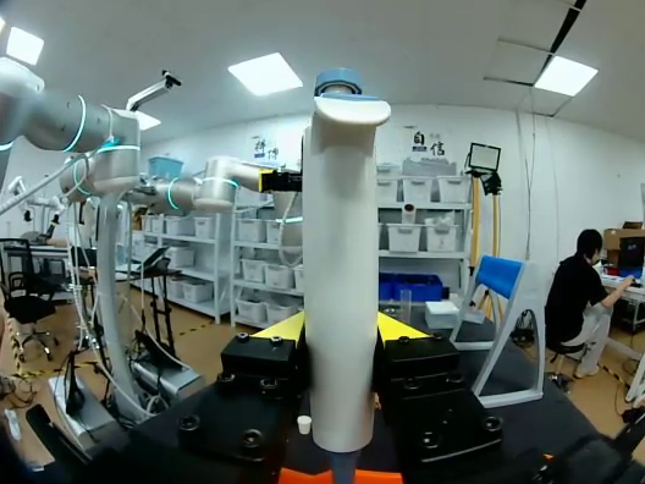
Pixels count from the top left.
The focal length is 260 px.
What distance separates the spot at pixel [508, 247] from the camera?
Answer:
Estimated at 7.3 ft.
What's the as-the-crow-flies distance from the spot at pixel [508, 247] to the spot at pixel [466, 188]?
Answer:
3.2 ft or so.
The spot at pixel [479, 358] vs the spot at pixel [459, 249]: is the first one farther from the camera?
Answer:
No.
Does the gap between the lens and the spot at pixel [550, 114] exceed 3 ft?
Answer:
Yes.
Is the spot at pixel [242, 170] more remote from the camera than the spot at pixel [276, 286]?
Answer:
No.
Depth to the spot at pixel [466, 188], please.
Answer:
It's 6.3 ft away.
